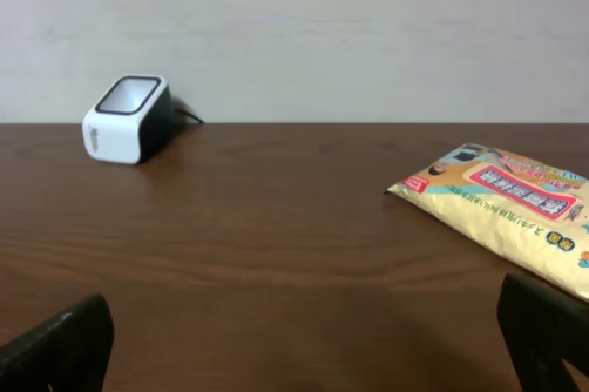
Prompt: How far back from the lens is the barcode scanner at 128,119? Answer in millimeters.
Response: 486

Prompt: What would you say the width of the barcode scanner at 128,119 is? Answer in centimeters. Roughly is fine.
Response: 14

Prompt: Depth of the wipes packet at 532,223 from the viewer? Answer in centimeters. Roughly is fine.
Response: 32

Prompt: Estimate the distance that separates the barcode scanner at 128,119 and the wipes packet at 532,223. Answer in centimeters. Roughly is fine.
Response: 46

